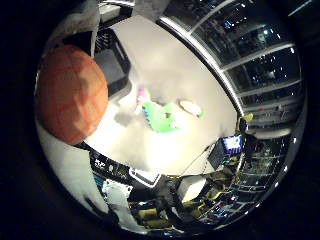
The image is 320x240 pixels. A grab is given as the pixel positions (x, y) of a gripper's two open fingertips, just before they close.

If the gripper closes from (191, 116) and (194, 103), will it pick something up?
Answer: Yes

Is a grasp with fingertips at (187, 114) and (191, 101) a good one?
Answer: Yes

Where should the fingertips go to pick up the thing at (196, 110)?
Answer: [[188, 114], [192, 102]]

